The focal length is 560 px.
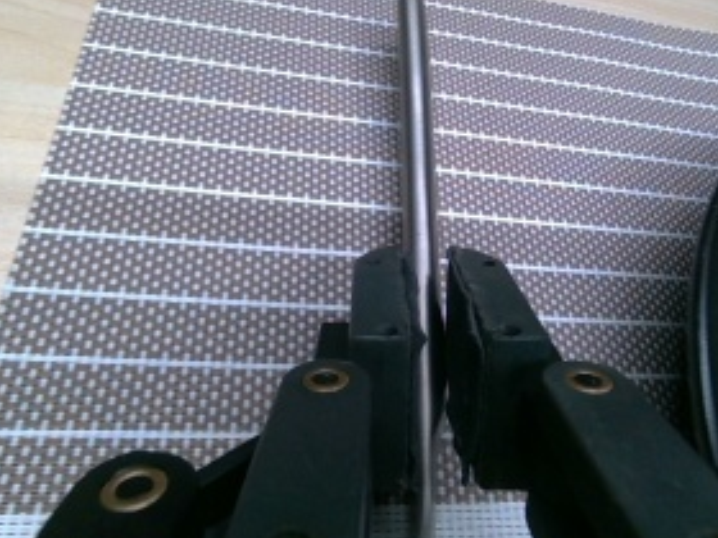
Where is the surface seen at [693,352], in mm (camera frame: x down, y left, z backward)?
(15, -59, -95)

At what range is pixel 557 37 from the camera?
17.1cm

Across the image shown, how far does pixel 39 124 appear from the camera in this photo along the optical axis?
0.12 metres

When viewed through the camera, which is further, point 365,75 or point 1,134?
point 365,75

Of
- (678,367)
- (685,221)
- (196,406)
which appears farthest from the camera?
(685,221)

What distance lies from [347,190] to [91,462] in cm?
7.3

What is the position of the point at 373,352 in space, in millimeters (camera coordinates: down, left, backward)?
(11, -2, -74)

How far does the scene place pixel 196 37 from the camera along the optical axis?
5.52 inches

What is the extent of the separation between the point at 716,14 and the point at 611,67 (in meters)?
0.07

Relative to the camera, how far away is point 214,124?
0.13 metres

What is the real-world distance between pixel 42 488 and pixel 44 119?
76mm

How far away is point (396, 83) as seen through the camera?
14.7 centimetres

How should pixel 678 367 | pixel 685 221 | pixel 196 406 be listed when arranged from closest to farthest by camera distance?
pixel 196 406 < pixel 678 367 < pixel 685 221

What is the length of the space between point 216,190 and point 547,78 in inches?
4.03

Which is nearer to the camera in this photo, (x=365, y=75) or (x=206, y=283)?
(x=206, y=283)

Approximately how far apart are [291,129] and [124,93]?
0.04 m

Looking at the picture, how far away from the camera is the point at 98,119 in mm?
123

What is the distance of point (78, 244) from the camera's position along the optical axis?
10.9 cm

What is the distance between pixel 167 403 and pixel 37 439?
0.02 metres

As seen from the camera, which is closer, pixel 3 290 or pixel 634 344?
pixel 3 290

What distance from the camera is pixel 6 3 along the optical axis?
134 mm

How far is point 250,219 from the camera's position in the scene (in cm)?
11.9

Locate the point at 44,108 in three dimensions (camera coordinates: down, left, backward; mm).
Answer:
(-35, 68, -122)
